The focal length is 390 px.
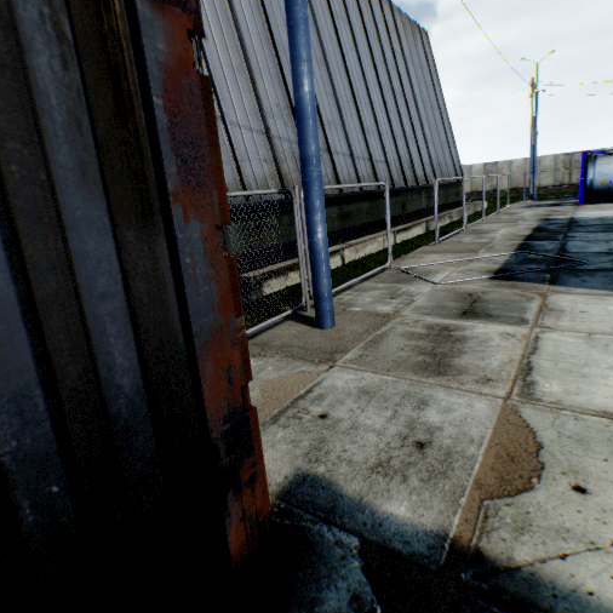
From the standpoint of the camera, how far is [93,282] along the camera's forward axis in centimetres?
123

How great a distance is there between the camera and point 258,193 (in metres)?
5.65

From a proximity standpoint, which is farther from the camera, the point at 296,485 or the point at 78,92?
the point at 296,485

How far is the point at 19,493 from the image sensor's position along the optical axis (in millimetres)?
1125

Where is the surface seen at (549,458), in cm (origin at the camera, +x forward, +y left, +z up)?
(289, -177, -110)

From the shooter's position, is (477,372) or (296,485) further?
(477,372)

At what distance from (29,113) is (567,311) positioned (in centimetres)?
659

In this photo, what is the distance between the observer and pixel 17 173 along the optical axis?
1.05m

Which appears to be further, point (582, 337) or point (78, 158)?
point (582, 337)

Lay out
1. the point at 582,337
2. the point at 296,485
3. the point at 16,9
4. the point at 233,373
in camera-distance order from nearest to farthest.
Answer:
the point at 16,9, the point at 233,373, the point at 296,485, the point at 582,337

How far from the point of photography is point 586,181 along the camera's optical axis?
21.3 metres

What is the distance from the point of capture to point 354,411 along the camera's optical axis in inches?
148

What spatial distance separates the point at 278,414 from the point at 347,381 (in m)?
0.92

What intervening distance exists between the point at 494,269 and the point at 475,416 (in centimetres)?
623

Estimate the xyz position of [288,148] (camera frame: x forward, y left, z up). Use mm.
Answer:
(10567, 483, 4427)

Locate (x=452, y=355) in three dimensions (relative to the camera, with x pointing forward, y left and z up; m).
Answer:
(4.70, -1.76, -0.58)

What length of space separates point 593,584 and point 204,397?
215 centimetres

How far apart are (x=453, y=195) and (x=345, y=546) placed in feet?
77.8

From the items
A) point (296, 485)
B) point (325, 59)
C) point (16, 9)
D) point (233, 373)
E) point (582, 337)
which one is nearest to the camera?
point (16, 9)

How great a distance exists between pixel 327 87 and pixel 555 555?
45.1ft

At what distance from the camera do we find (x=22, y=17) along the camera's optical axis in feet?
3.27

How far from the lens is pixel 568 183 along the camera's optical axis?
3515cm

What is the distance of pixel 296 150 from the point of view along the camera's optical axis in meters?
10.8
